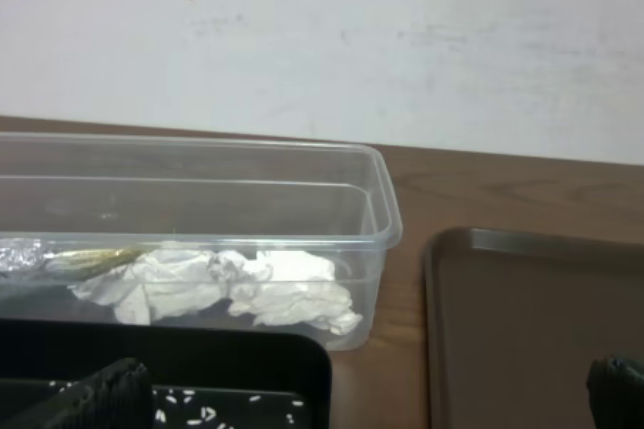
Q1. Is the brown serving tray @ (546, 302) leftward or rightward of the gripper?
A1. Right, that's it.

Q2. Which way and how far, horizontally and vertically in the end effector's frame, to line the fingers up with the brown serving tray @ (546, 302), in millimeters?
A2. The gripper should go 145 mm to the right and 155 mm down.

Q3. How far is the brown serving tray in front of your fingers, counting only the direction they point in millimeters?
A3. Looks like 236 mm.

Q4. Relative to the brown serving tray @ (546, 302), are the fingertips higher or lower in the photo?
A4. In the photo, the fingertips appear lower than the brown serving tray @ (546, 302).

